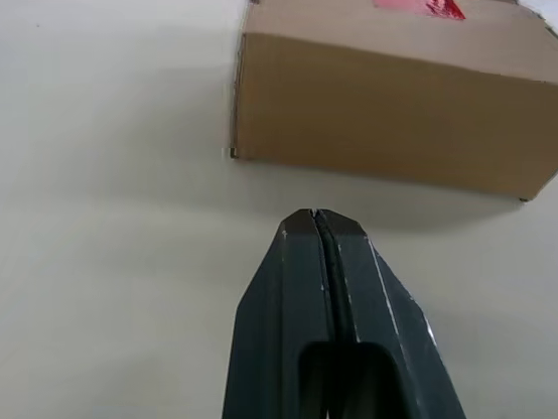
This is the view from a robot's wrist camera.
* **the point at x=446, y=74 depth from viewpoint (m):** 0.14
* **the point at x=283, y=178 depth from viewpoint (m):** 0.18
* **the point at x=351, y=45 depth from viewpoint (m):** 0.14
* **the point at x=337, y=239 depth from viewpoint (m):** 0.07
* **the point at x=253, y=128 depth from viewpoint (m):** 0.17
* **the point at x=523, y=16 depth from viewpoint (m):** 0.19
